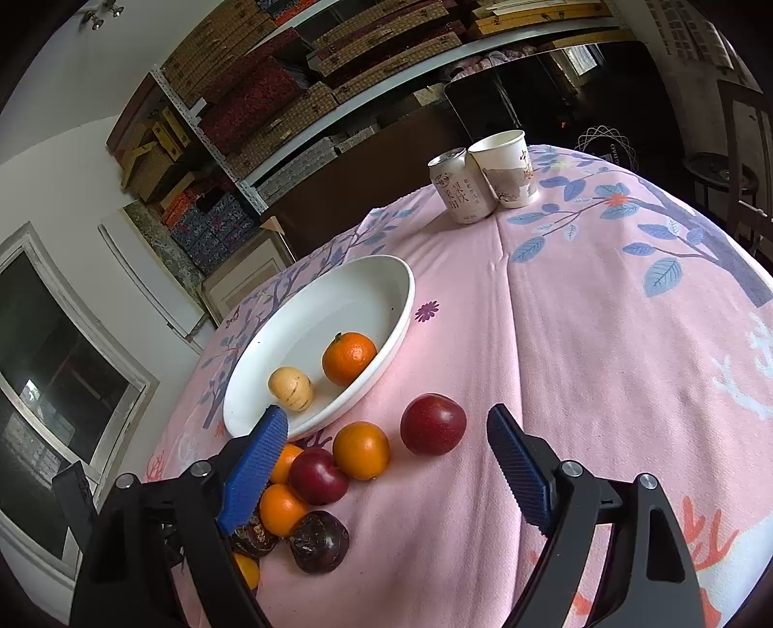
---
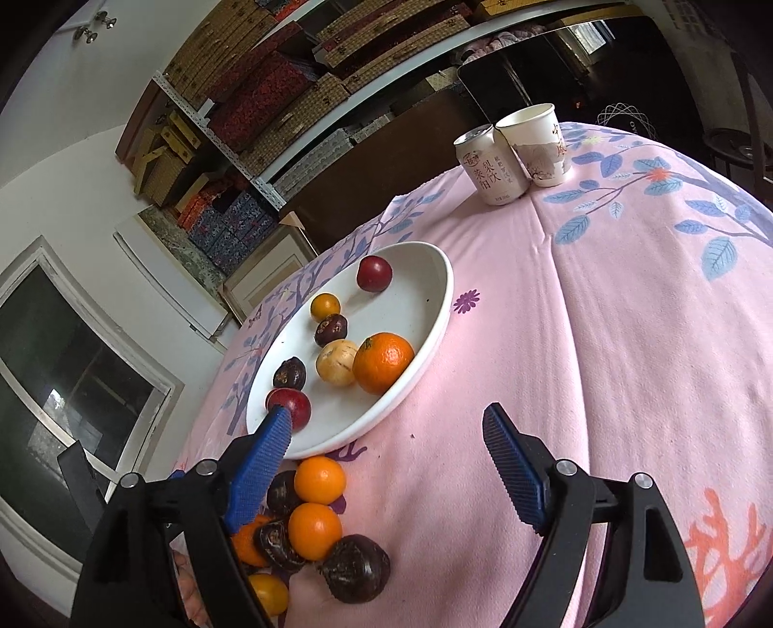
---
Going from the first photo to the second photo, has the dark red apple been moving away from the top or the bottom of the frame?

The bottom

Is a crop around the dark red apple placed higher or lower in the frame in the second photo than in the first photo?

Higher

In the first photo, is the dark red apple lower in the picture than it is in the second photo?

Yes

